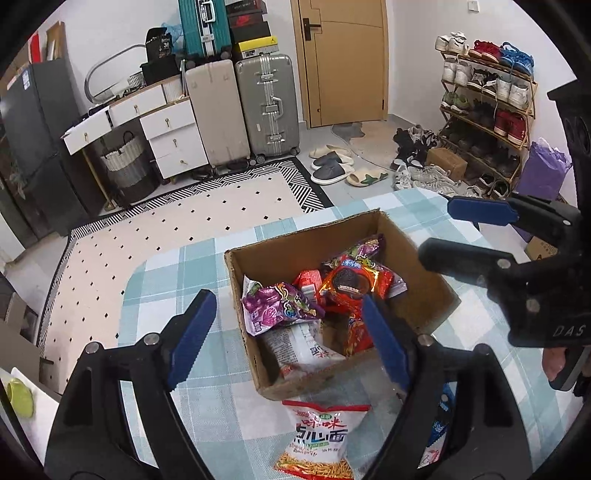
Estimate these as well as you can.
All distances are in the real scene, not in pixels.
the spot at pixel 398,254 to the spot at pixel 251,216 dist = 98 cm.
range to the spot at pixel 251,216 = 117 cm.
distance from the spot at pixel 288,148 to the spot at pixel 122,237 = 131 cm.
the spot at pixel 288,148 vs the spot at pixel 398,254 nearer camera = The spot at pixel 398,254.
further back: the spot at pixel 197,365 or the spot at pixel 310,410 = The spot at pixel 197,365.
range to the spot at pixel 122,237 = 121 cm.
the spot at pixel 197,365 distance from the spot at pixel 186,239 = 97 cm.
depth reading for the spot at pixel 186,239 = 112 cm.
